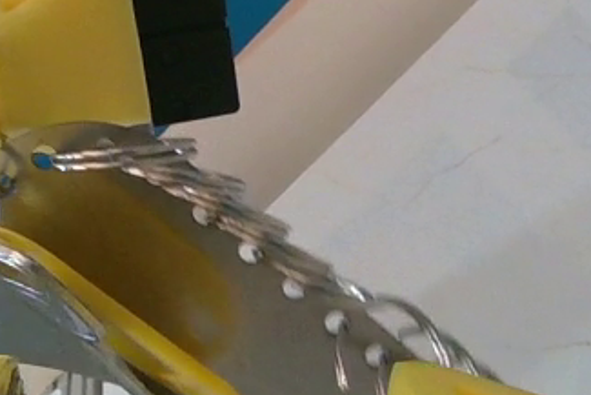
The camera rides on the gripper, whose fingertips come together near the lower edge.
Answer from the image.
Laterally, the yellow oval tag @ x=113, y=321 lies away from the gripper tips by 1.3 centimetres to the left.
The lateral move that lines the hand up with the keys @ x=244, y=222 is 0.6 centimetres to the right.
The distance between the lens and the keys @ x=244, y=222 is 11.0 centimetres.
In camera coordinates, the yellow oval tag @ x=113, y=321 has a depth of 10.6 centimetres.
In the gripper's frame, the keys @ x=244, y=222 sits relative to its pointing line, up or down, at 1.1 centimetres up.
